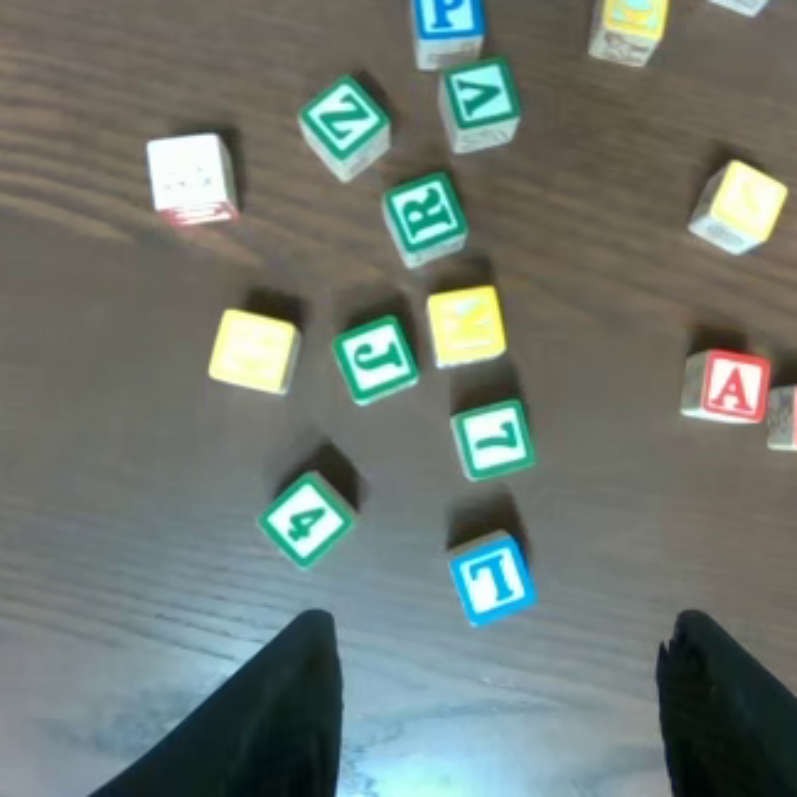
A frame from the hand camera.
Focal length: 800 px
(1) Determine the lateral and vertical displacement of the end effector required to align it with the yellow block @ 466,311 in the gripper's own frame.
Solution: To center the yellow block @ 466,311 on the tool axis, the gripper moves 0.013 meters to the left and 0.058 meters down.
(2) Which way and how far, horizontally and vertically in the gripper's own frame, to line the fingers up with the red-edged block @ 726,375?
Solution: Move 0.105 meters to the right and 0.088 meters down.
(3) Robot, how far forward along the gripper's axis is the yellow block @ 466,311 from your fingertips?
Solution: Around 0.257 meters forward.
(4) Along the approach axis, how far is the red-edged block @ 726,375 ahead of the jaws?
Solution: The red-edged block @ 726,375: 0.256 meters.
